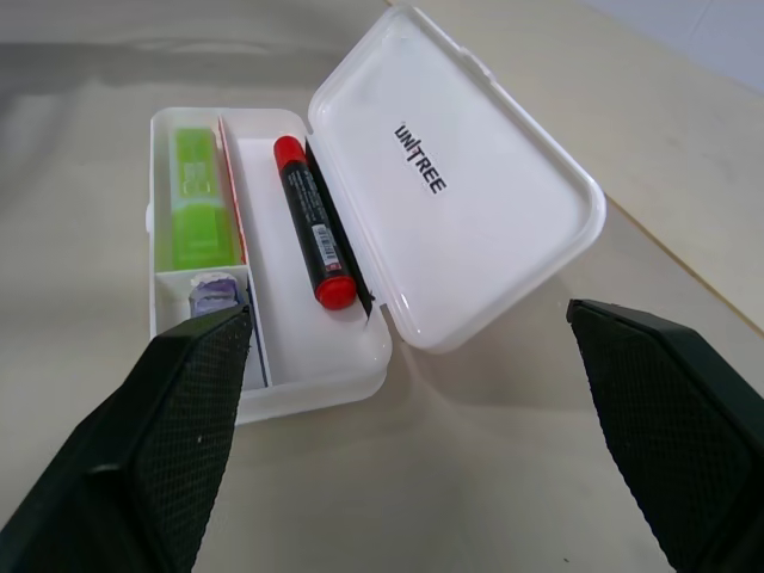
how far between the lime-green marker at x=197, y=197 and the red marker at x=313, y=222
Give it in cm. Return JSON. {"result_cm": 5.5}
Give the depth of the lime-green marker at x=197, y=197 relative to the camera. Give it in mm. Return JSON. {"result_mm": 213}
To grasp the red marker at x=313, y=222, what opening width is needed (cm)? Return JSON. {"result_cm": 1.5}
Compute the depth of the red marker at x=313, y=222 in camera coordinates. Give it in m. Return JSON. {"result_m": 0.209}
